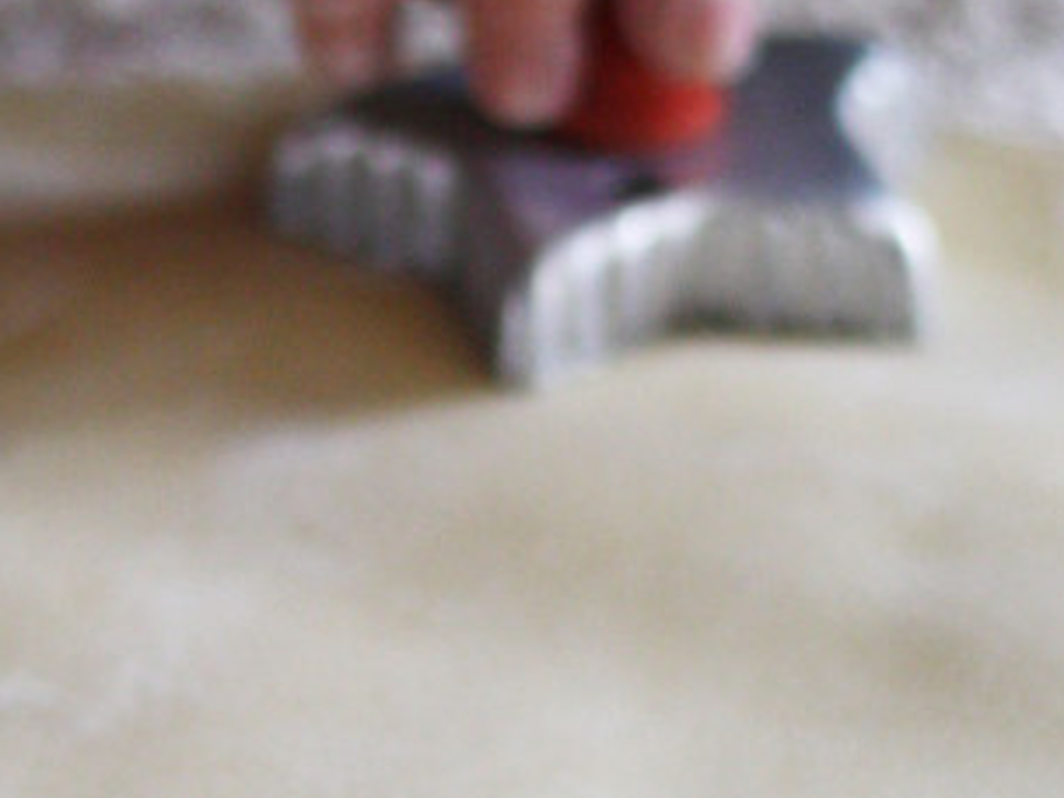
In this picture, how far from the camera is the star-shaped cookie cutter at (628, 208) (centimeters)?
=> 53.8 cm
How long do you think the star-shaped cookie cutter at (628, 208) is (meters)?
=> 0.070 m
